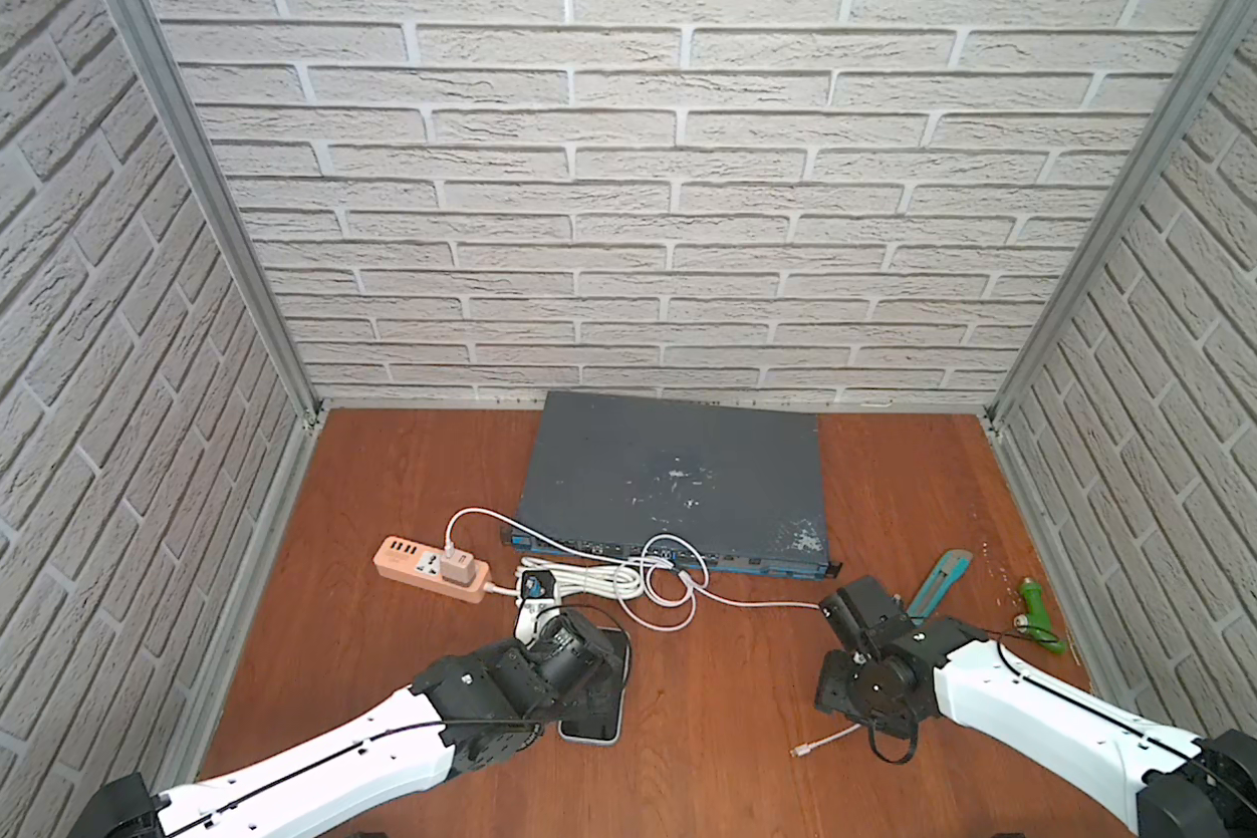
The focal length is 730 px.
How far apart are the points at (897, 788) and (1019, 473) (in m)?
0.630
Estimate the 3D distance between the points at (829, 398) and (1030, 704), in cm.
79.5
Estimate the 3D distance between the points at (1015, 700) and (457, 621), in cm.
67.8
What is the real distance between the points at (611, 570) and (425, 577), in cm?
25.5
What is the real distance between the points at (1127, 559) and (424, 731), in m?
0.931
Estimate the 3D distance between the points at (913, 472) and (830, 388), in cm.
20.2
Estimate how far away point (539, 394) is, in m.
1.246
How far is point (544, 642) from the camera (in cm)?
61.1
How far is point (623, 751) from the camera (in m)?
0.872
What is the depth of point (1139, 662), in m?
0.946
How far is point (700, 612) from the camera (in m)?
0.988
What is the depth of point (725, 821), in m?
0.826
